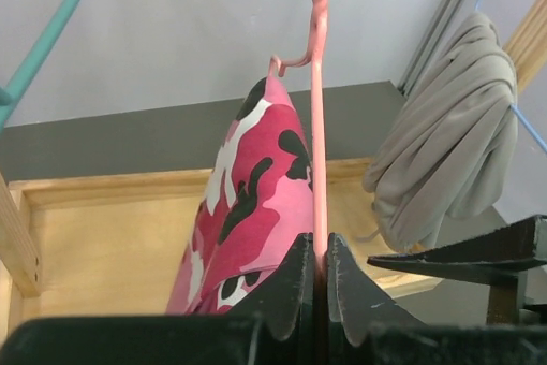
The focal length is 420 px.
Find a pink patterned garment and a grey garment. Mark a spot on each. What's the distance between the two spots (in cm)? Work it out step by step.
Pink patterned garment: pixel (256, 205), depth ≈ 25.8 cm
Grey garment: pixel (440, 164), depth ≈ 45.9 cm
Gap across the image ≈ 17.5 cm
Depth gap = 45.9 − 25.8 = 20.1 cm
Distance = √(gap across the image² + depth gap²) = √(17.5² + 20.1²) = 26.7 cm
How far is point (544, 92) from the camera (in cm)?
74.9
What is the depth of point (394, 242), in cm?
54.4
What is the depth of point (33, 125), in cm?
65.4
